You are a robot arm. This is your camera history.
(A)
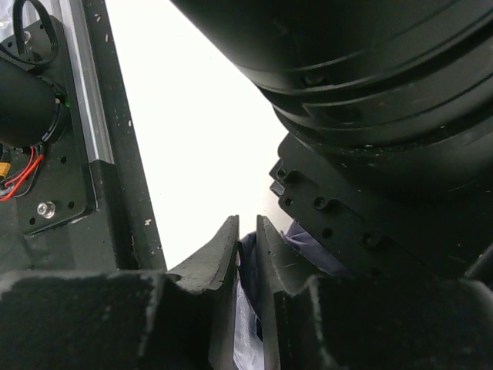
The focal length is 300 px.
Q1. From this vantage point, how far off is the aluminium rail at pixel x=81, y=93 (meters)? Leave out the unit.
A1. 0.281

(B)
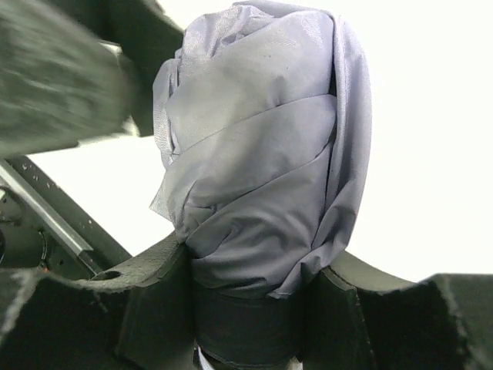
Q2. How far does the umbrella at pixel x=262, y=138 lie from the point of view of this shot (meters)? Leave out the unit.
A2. 0.094

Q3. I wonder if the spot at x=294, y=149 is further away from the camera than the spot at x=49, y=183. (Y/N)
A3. N.

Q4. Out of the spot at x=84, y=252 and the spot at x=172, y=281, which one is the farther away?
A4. spot at x=84, y=252

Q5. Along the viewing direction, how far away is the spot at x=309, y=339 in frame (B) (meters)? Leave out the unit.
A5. 0.105

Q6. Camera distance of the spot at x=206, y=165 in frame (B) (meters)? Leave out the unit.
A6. 0.101

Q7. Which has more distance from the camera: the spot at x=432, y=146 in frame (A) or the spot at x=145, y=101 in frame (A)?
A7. spot at x=145, y=101 in frame (A)

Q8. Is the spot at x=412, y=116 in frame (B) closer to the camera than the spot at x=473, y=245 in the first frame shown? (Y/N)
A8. N.

